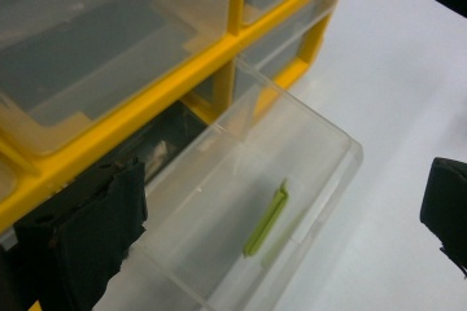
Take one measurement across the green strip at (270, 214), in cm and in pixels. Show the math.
True span ~ 5.8 cm
Edge pixels: (247, 256), (286, 188)
Apparent span = sqrt((286 - 247)**2 + (256 - 188)**2) = 78 px
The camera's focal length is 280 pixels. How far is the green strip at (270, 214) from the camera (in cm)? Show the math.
Distance from the camera = focal length * true span / apparent span = 280 * 5.8 / 78 = 20.8 cm
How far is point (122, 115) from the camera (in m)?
0.128
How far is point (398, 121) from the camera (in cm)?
31.6
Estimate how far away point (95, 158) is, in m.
0.125
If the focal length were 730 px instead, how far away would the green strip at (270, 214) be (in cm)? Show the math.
Distance from the camera = focal length * true span / apparent span = 730 * 5.8 / 78 = 54.3 cm
